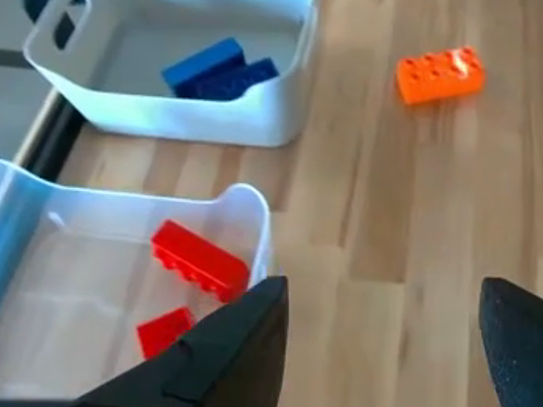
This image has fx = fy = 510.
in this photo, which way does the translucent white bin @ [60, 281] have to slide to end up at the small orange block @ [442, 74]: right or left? Right.
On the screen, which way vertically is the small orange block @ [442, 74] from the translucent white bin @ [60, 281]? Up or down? Up.
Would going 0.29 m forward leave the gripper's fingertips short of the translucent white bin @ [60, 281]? No.
